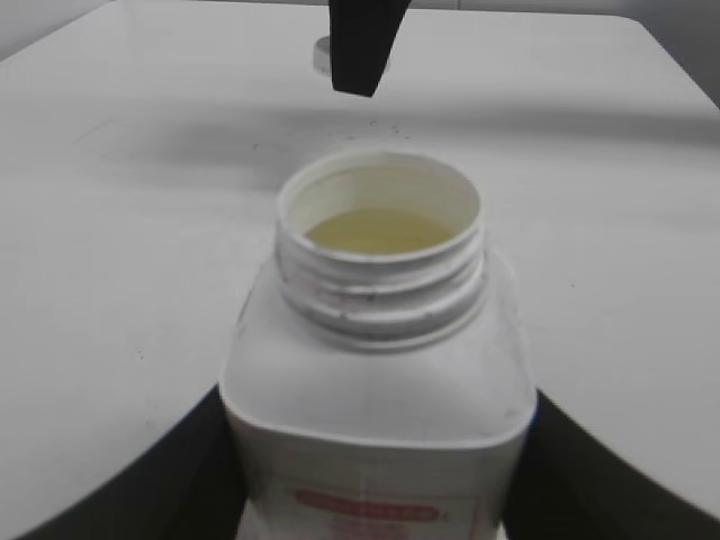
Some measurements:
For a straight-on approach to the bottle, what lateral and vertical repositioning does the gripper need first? 0 mm to the right; 23 mm up
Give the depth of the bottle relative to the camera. about 90 mm
